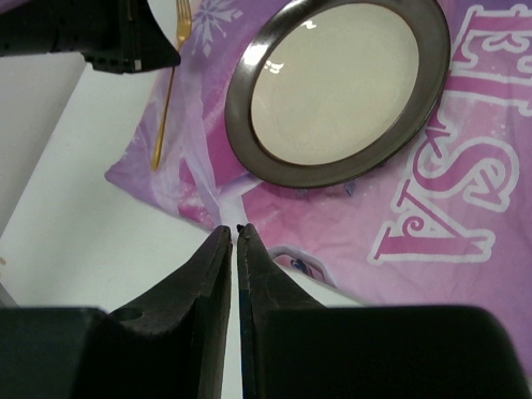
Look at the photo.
From the camera's viewpoint, the farther of the fork and the plate is the fork.
The plate has a width of 22 centimetres.
The plate at (337, 84) and the fork at (185, 19) sit about 30 centimetres from each other.
